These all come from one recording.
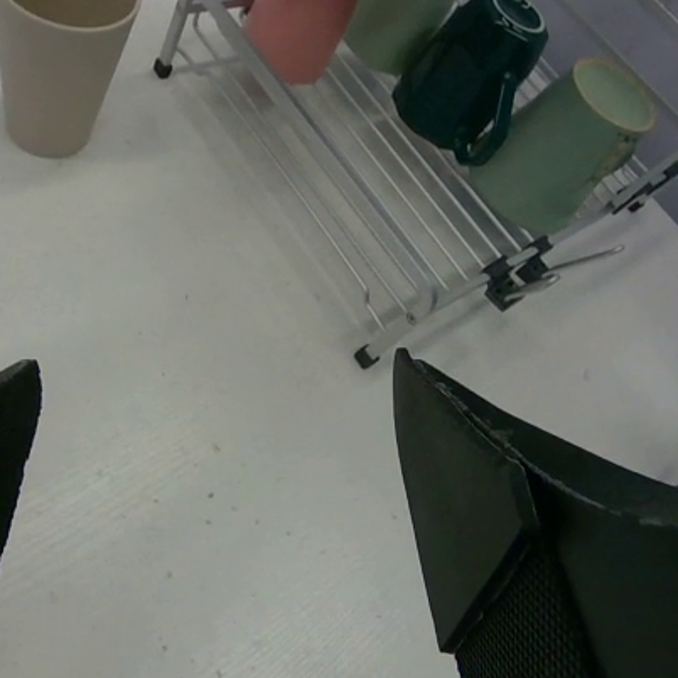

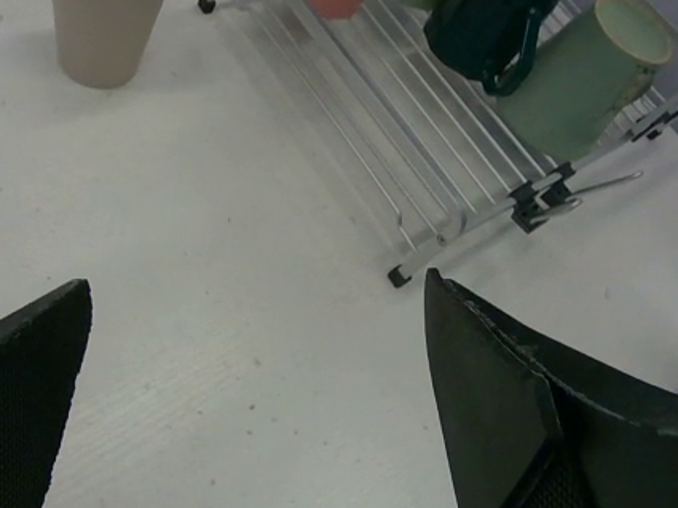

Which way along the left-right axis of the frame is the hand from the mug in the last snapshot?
left
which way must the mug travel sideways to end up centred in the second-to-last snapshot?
left
